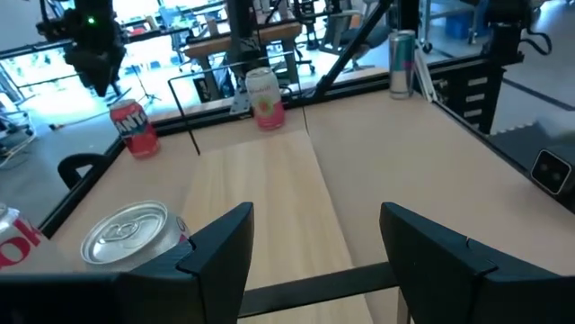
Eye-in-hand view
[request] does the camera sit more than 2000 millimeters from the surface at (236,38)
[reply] no
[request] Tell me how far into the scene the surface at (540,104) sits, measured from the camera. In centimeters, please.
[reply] 244.1 centimeters
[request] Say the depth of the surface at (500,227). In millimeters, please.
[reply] 339 millimeters
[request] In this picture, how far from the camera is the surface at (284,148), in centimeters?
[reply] 48.5 centimeters
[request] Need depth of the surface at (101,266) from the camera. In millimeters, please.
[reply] 174 millimeters
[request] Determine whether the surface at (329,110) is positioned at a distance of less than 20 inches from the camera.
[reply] no
